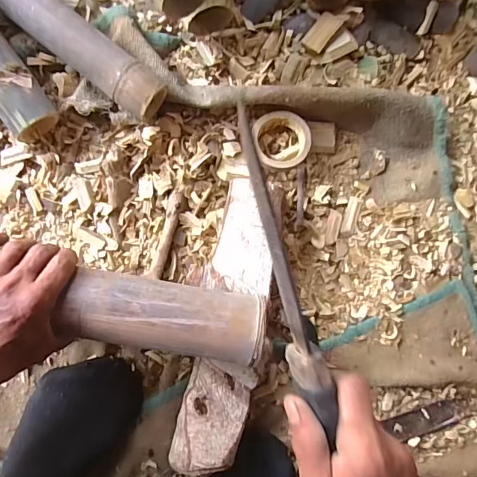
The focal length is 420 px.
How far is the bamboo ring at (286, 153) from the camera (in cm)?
53.0
